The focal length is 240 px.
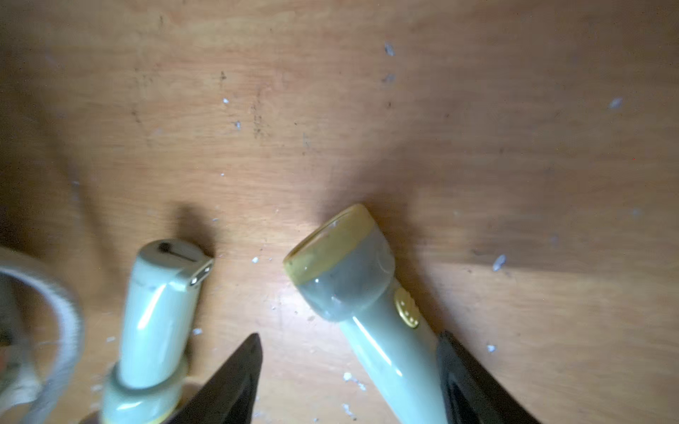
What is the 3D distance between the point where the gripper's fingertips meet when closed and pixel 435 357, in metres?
0.039

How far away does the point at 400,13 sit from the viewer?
0.105m

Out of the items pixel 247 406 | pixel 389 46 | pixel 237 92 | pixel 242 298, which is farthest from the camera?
pixel 242 298

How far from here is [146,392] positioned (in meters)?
0.153

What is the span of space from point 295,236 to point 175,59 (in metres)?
0.118

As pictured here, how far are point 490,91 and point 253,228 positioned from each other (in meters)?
0.139

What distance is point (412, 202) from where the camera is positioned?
0.391ft

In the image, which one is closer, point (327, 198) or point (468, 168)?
point (468, 168)

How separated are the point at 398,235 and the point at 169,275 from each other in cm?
12.8

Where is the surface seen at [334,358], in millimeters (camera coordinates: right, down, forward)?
(-3, 87, 150)

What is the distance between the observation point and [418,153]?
11.4 centimetres

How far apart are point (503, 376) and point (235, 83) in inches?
8.10

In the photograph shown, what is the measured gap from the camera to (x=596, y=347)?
11.1 cm

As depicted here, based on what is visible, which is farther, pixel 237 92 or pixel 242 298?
pixel 242 298

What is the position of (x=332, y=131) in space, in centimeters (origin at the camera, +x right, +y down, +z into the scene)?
(-0.3, -3.8, 12.2)

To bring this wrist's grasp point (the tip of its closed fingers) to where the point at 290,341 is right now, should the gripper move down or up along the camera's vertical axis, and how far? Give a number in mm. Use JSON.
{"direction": "down", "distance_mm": 29}

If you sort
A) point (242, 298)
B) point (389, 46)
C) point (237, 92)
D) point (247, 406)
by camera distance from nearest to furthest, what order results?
point (247, 406) < point (389, 46) < point (237, 92) < point (242, 298)

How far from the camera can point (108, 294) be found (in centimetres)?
19.5

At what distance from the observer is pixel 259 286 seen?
0.506 ft

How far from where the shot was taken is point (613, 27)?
0.089m

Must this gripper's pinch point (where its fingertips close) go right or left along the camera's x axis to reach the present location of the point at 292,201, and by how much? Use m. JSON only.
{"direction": "left", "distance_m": 0.032}

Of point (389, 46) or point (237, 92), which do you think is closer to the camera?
point (389, 46)

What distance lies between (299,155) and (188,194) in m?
0.082

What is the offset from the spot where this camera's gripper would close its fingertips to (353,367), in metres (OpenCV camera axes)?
(0.003, 0.040, 0.054)

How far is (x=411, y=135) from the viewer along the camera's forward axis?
11.3 cm

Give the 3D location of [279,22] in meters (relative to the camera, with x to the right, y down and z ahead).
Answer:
(-0.030, -0.088, 0.118)

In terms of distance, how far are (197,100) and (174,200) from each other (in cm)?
6.3
